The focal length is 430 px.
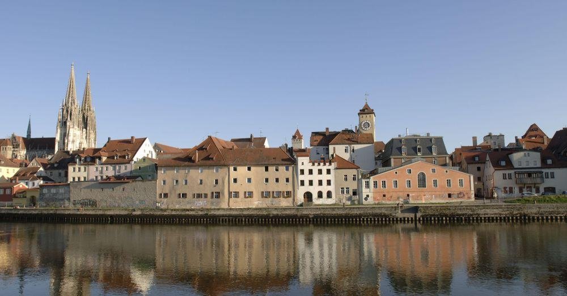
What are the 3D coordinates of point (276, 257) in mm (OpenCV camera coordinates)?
(-528, 8178, 32188)

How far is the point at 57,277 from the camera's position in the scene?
27484mm

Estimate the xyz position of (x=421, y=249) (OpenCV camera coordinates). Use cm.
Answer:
(1104, 809, 3453)

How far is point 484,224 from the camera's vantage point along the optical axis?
163ft

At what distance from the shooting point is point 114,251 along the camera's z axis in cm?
3588

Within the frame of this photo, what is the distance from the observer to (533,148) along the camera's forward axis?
70125 millimetres

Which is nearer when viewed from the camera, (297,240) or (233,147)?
(297,240)

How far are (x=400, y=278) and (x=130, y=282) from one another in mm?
16189

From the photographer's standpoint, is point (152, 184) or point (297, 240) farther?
point (152, 184)

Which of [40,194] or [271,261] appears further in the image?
[40,194]

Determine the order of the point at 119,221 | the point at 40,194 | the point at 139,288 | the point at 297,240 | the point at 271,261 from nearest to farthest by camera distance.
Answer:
the point at 139,288 < the point at 271,261 < the point at 297,240 < the point at 119,221 < the point at 40,194

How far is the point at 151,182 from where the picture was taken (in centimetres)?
6456

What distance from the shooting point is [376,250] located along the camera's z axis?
3419cm

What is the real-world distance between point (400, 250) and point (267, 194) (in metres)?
30.3

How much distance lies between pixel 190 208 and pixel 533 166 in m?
50.0

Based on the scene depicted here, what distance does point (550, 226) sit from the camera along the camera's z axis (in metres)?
46.8

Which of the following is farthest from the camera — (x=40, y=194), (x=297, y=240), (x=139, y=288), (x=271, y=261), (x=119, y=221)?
(x=40, y=194)

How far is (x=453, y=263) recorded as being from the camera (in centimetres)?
2922

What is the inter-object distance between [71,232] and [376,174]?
39.9 metres

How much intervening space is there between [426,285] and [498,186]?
47169mm

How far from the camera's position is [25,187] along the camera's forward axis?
77938 mm

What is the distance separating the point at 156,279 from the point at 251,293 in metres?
7.03

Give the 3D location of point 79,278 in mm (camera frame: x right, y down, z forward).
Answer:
(-12869, 8193, 27188)
